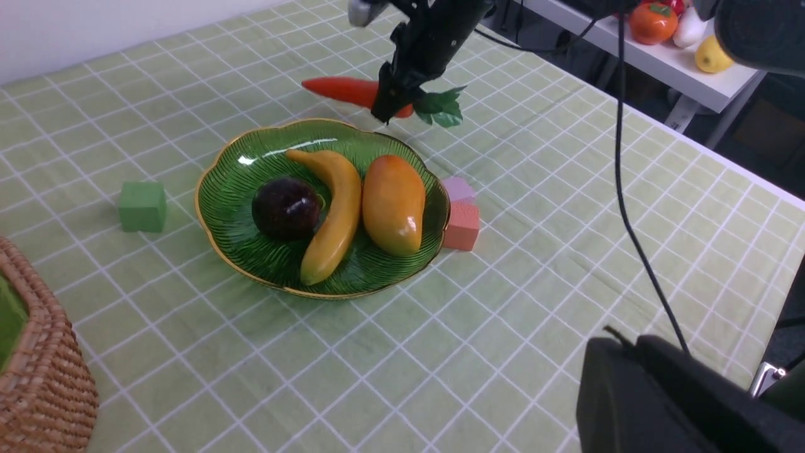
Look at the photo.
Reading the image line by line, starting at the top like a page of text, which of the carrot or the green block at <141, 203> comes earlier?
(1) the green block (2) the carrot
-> 2
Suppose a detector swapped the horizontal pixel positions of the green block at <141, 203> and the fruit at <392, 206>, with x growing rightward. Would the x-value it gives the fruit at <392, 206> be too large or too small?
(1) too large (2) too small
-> 2
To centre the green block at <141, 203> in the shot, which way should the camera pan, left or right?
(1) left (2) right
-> 1
